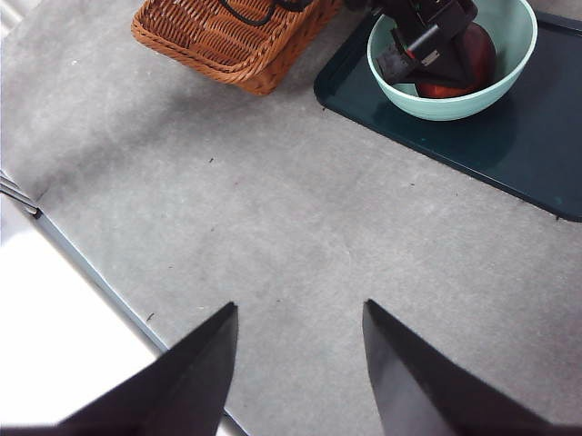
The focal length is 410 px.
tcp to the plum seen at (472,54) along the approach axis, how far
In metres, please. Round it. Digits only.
0.21
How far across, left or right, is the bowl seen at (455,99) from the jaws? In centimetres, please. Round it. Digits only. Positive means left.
-11
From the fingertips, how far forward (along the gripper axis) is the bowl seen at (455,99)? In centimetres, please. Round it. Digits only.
19
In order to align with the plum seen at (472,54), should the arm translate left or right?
right
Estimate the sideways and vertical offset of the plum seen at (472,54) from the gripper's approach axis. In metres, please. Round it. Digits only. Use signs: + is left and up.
-0.12, 0.07
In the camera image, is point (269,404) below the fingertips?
yes
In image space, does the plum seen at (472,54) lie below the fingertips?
no
